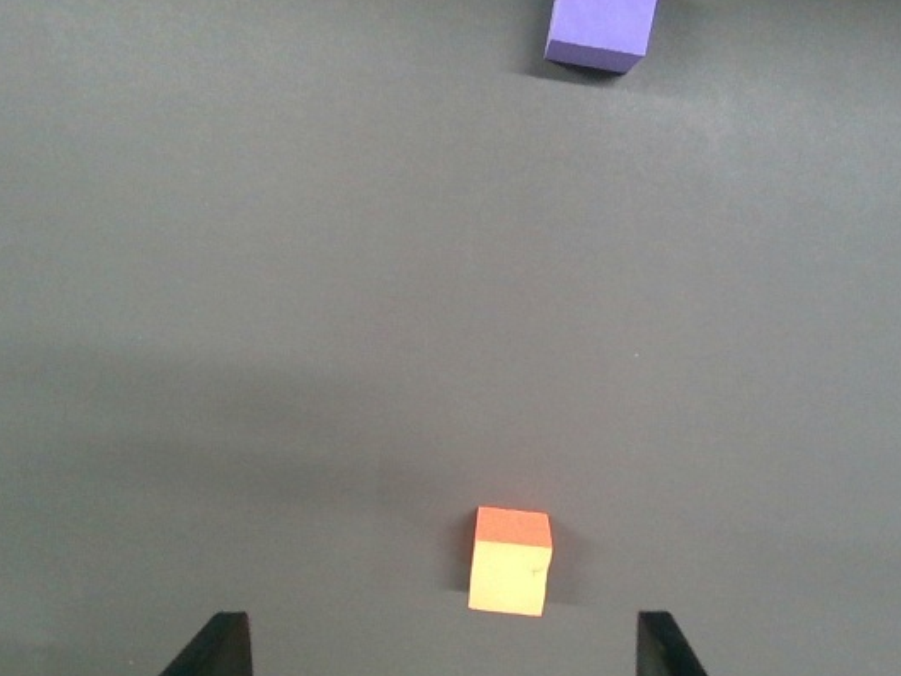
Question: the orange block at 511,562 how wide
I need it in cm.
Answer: 6.0 cm

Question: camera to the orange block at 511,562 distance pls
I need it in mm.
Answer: 516 mm

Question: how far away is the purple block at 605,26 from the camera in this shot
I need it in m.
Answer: 0.410 m

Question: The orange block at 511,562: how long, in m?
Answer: 0.086 m

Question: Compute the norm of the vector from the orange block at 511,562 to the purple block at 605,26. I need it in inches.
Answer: 15.0 in

